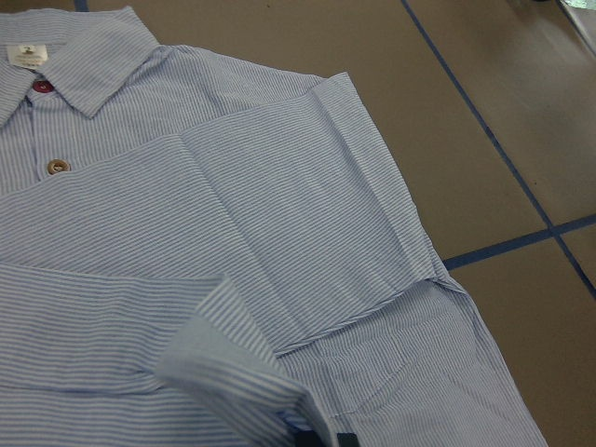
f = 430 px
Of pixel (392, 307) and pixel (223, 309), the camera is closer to pixel (223, 309).
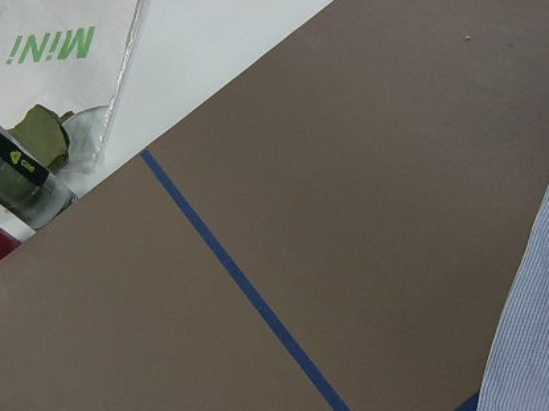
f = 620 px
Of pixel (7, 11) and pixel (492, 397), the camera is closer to pixel (492, 397).
